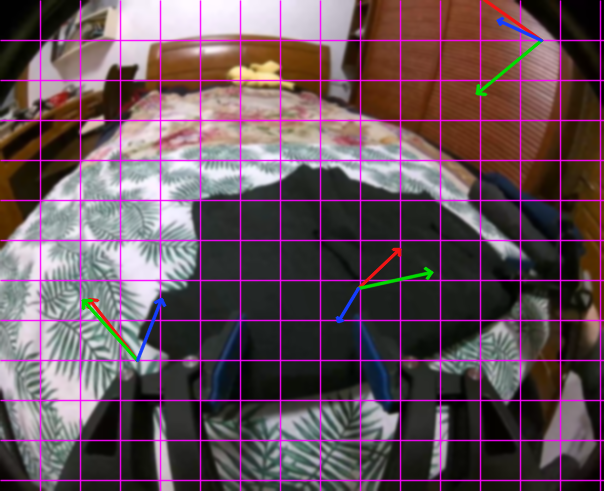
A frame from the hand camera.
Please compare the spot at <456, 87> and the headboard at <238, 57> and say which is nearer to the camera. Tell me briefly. The spot at <456, 87>, by the look of it.
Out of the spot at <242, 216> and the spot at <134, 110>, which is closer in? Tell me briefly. The spot at <242, 216> is nearer the lens.
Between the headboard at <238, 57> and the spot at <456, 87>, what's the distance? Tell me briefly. Estimated: 1396 millimeters.
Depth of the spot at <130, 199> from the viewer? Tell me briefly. About 291 millimeters.
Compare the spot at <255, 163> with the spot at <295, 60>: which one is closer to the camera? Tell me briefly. Going with the spot at <255, 163>.
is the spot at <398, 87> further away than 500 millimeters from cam Yes
